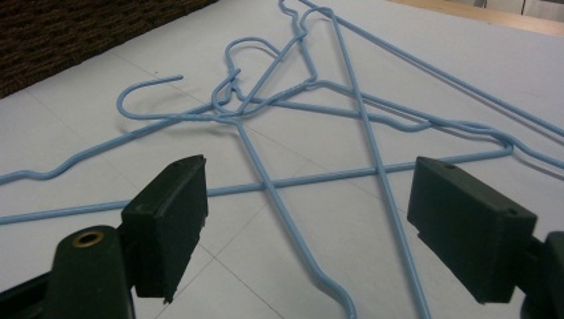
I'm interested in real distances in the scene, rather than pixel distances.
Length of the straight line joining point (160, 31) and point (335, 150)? 11.3 inches
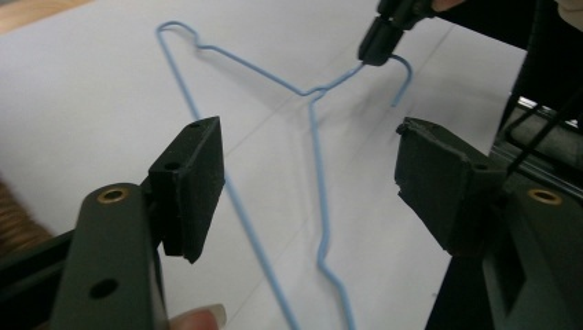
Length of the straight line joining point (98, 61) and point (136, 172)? 6.3 inches
